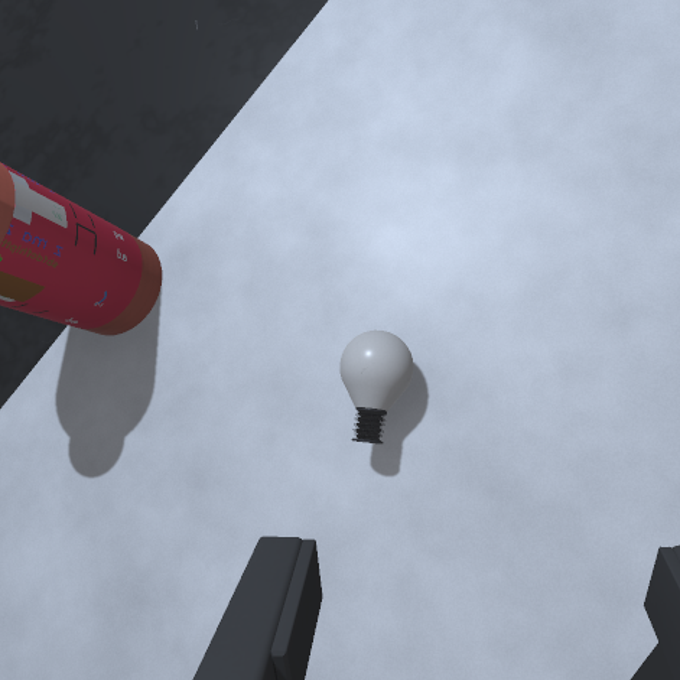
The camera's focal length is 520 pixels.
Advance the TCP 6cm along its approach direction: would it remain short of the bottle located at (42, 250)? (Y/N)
Y.

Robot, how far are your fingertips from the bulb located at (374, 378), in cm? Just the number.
12.0

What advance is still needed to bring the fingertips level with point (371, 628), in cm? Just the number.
7.4

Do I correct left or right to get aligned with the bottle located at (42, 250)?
left

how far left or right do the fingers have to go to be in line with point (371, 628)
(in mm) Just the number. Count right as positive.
-32

